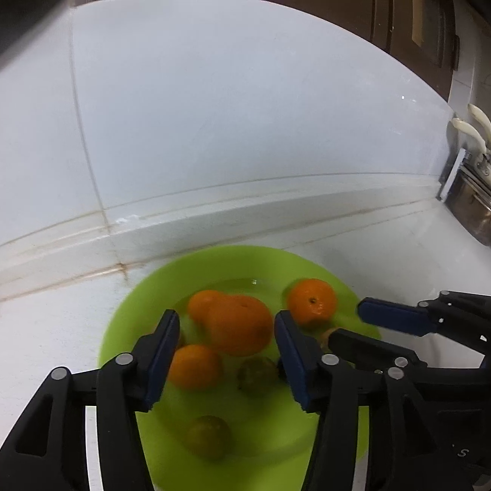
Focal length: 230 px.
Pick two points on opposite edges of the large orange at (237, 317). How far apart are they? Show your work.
Actual span ≈ 4.0 cm
Opposite edges: (237, 294), (237, 357)
Span in pixels = 357 - 294 = 63 px
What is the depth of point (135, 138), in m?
0.155
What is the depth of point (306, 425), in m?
0.123
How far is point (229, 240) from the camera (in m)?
0.251
